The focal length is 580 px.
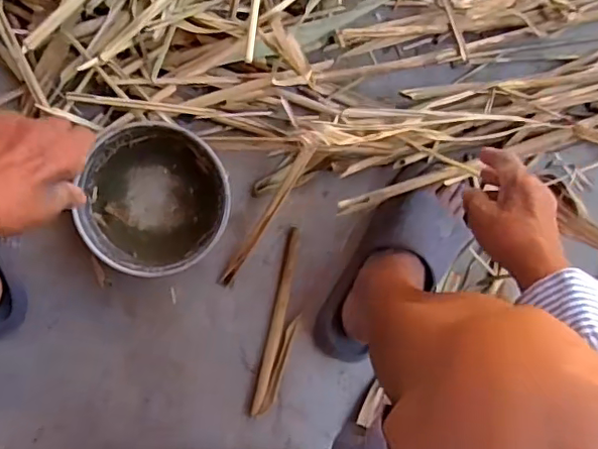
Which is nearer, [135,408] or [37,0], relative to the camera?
[37,0]

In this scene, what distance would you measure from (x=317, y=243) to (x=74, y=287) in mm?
301

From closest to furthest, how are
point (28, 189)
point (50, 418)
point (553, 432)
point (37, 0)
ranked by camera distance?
point (553, 432) < point (28, 189) < point (37, 0) < point (50, 418)

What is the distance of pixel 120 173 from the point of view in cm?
64.8

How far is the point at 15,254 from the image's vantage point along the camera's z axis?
64.6cm

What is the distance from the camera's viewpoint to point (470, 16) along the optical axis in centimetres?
69.4

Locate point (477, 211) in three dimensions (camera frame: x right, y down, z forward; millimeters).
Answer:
(158, -12, 522)

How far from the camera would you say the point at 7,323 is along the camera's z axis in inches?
25.66

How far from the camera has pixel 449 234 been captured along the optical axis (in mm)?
707

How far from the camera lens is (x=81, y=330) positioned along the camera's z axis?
0.677 meters

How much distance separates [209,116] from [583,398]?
1.594 feet

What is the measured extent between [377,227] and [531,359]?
0.426m

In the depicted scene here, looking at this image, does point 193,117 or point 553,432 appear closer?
point 553,432

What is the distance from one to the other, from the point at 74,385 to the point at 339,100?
1.545 feet

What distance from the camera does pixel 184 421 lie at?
0.717 m

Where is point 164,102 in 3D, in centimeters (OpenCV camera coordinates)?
(-15.2, -13.8, 63.8)

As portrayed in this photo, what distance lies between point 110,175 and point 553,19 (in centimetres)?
56.6

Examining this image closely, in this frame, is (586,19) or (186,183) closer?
(186,183)

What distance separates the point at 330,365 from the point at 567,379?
0.491 metres

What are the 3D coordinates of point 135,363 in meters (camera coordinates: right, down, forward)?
(-0.199, 0.169, 0.693)

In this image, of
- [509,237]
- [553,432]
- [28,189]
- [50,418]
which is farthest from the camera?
[50,418]

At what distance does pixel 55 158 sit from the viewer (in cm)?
39.1

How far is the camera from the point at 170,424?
716mm
